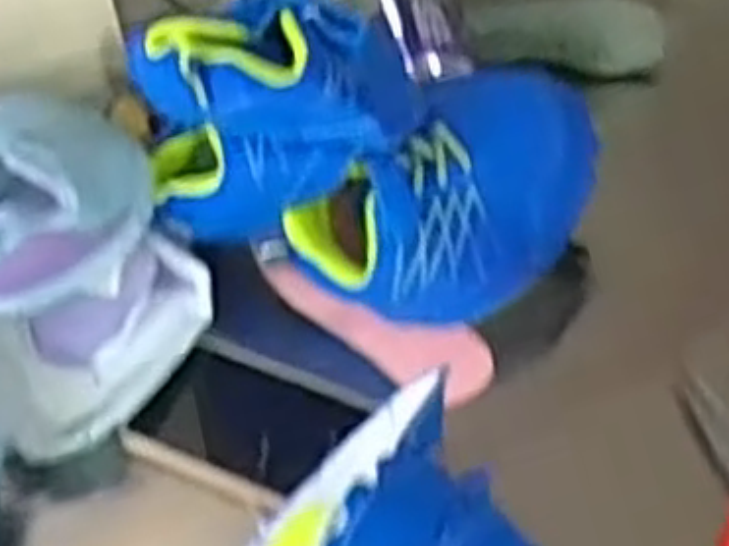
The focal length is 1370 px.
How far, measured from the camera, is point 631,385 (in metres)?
0.884

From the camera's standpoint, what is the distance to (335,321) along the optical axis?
825mm

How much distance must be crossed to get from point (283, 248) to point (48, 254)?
0.127 meters

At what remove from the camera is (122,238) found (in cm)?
75.0

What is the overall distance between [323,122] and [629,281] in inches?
10.80

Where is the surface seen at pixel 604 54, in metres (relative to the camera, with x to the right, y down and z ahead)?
(0.169, -0.154, 0.952)

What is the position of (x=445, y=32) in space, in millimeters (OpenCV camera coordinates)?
(53, -156, 885)

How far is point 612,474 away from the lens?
0.880 m

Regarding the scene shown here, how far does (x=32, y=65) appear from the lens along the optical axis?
847 millimetres

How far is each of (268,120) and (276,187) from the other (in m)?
0.045

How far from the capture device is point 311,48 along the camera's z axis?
28.02 inches

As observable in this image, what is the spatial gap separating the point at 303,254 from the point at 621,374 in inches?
9.75

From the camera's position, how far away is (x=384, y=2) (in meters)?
0.935

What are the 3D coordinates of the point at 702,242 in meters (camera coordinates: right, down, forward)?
(0.220, -0.020, 0.877)

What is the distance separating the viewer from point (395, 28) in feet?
3.036

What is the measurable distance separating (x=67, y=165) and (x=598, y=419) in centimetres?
37.9

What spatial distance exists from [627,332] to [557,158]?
16.5 cm

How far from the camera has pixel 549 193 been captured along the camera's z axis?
76.6cm
